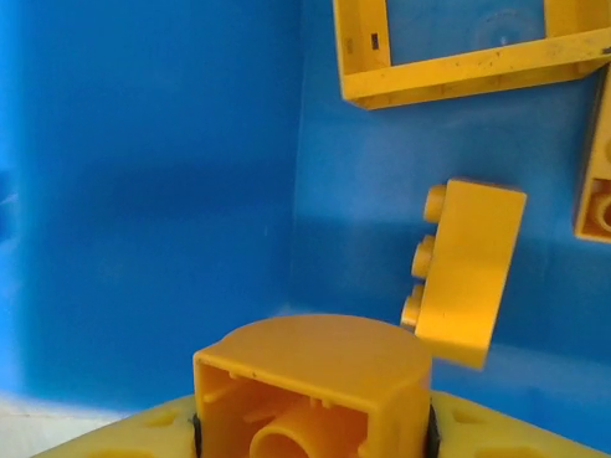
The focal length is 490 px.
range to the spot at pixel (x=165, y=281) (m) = 0.109
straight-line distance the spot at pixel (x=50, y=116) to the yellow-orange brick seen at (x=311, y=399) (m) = 0.059
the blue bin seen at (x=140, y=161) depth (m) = 0.097
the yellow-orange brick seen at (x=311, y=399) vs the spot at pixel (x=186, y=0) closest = yellow-orange brick seen at (x=311, y=399)
